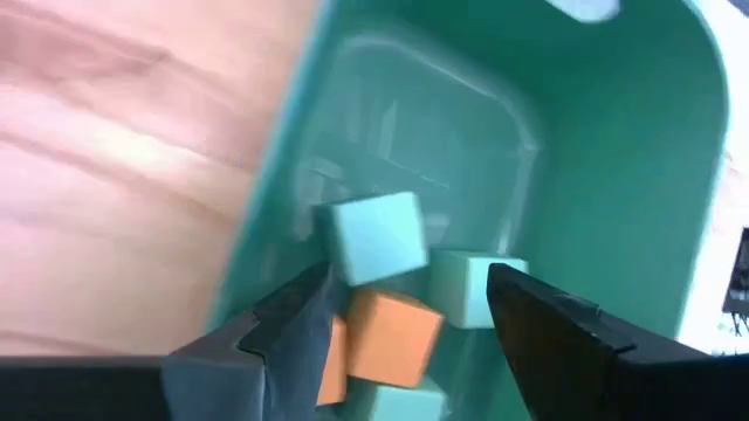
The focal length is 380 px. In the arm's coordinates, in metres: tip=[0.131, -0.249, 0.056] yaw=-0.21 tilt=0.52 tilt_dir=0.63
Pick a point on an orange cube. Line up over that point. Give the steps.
Orange cube: at (380, 340)
Where the gripper would land: (376, 264)
Gap right in the image ≈ 0.002 m
Gap up in the image ≈ -0.029 m
Image right, in the arm's axes = (cos(yaw), sin(yaw)) = (cos(-0.21), sin(-0.21)) = (0.978, -0.208)
Image up, in the arm's axes = (-sin(yaw), cos(yaw)) = (0.208, 0.978)
Move = gap right × image right + gap up × image up = 0.002 × (0.978, -0.208) + (-0.029) × (0.208, 0.978) = (-0.004, -0.029) m
Target = tip + move = (0.131, -0.249) + (-0.004, -0.029) = (0.127, -0.278) m
Length of the move = √((-0.004)² + (-0.029)²) = 0.029 m
Lined up to begin with (within 0.02 m)? 0.029 ≥ 0.02, so no
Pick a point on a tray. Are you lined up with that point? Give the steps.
Tray: at (609, 176)
Where the gripper would land: (376, 264)
Gap right in the image ≈ 0.102 m
Gap up in the image ≈ 0.036 m
Image right, in the arm's axes = (cos(yaw), sin(yaw)) = (cos(-0.21), sin(-0.21)) = (0.978, -0.208)
Image up, in the arm's axes = (-sin(yaw), cos(yaw)) = (0.208, 0.978)
Move = gap right × image right + gap up × image up = 0.102 × (0.978, -0.208) + 0.036 × (0.208, 0.978) = (0.107, 0.014) m
Target = tip + move = (0.131, -0.249) + (0.107, 0.014) = (0.238, -0.235) m
Length of the move = √(0.107² + 0.014²) = 0.108 m
Lined up (within 0.02 m)? 0.108 ≥ 0.02, so no
